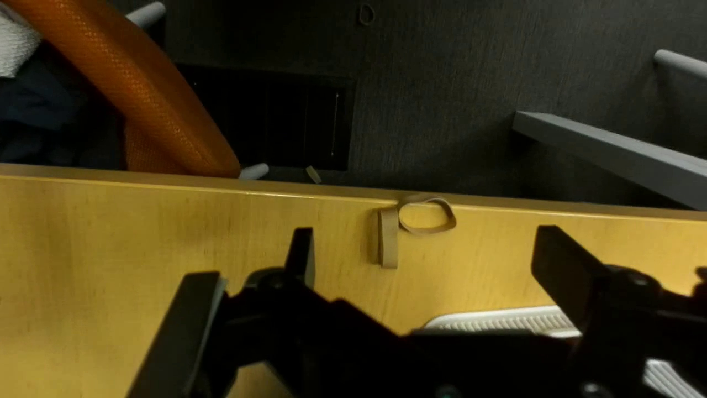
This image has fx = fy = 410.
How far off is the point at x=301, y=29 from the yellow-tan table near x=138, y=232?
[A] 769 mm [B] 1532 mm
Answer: A
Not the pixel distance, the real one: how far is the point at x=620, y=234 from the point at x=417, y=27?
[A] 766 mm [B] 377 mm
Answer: A
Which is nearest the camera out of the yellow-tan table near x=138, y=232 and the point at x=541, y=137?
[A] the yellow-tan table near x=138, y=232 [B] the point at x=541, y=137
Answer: A
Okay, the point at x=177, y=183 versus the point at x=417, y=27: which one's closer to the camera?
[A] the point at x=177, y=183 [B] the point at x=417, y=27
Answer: A
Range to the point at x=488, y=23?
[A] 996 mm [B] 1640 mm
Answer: A
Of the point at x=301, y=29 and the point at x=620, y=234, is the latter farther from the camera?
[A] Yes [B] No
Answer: B
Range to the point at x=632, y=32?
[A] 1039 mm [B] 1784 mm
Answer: A
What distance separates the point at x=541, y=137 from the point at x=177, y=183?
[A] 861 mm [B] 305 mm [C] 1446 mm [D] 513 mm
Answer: A
